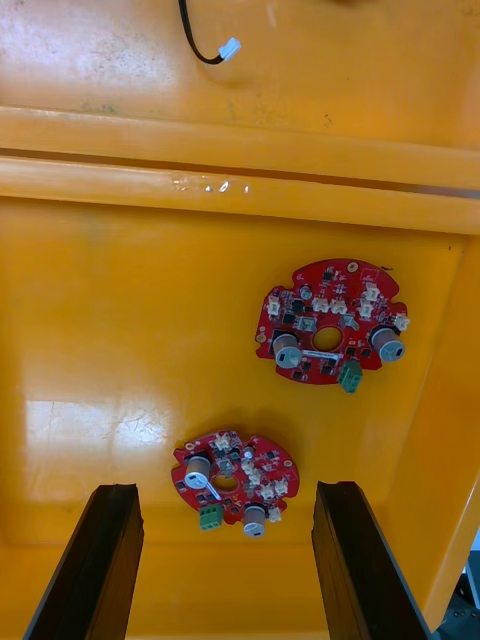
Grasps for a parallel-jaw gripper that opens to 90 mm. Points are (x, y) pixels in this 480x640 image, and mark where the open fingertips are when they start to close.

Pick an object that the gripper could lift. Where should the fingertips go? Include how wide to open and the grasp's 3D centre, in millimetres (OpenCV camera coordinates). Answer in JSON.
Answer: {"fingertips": [[277, 367], [351, 244]], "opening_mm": 90, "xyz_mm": [51, -1, 243]}

